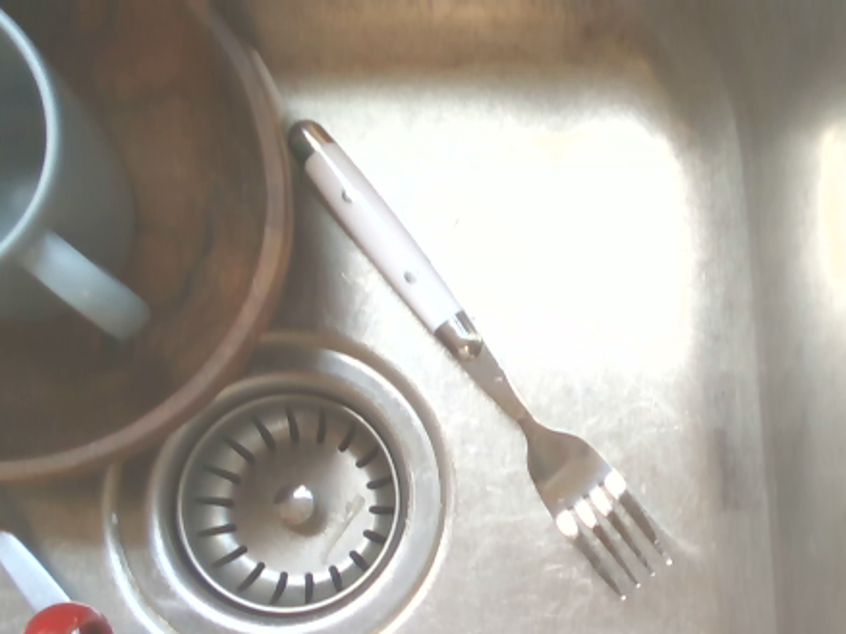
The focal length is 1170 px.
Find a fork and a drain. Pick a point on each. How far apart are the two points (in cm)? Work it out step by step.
Fork: pixel (593, 507), depth: about 40.7 cm
Drain: pixel (288, 501), depth: about 41.9 cm
Gap across the image: about 10.9 cm
Depth gap = 41.9 - 40.7 = 1.2 cm
Total distance = sqrt(gap across the image^2 + depth gap^2) = sqrt(10.9^2 + 1.2^2) = 11.0 cm
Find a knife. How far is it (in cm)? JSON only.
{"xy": [39, 588], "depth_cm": 40.1}
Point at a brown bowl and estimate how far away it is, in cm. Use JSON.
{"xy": [53, 401], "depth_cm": 40.1}
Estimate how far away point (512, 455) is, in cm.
40.9
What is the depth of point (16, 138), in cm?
40.7
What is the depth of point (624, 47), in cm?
41.5
